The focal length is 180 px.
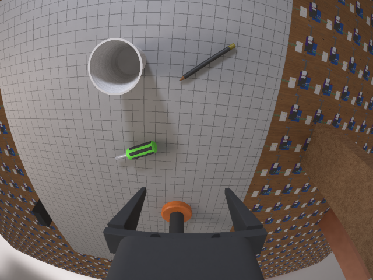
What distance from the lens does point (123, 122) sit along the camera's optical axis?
37.7cm

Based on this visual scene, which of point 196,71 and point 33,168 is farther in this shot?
point 33,168

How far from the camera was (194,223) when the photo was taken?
22.03 inches

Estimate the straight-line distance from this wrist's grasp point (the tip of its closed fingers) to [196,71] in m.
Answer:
0.236

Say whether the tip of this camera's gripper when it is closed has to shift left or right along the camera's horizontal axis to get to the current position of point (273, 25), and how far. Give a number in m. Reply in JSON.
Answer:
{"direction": "right", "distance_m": 0.173}

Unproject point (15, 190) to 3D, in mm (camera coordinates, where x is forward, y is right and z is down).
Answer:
(1602, -2279, 679)

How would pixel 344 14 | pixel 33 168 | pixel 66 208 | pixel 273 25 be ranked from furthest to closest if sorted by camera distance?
pixel 344 14
pixel 66 208
pixel 33 168
pixel 273 25

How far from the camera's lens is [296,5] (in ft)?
2.740

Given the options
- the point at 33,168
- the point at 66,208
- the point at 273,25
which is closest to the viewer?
the point at 273,25

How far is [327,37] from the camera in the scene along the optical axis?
923 millimetres

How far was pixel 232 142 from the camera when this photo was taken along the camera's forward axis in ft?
1.347

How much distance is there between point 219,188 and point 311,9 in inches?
53.48

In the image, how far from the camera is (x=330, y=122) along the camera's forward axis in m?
1.274

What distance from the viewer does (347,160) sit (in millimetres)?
910

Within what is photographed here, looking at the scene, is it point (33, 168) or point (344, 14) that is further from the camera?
point (344, 14)

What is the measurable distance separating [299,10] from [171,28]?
3.894 ft

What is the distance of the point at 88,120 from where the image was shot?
0.369 m

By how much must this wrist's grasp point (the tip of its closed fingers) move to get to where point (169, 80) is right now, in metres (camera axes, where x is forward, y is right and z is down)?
(0.173, -0.032, -0.161)

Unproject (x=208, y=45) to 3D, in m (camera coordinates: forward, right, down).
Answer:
(0.306, 0.041, -0.175)

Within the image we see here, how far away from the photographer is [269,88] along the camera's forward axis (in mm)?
349

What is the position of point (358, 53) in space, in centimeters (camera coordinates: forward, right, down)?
(94.9, 148.9, -75.1)

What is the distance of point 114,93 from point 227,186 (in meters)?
0.374

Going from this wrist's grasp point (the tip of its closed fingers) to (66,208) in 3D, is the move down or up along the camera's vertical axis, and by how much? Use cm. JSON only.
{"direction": "down", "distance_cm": 20.1}

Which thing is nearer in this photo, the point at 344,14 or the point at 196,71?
the point at 196,71

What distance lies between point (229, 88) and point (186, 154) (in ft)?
0.579

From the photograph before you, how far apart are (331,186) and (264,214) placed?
0.945 metres

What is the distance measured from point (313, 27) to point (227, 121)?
122.8 cm
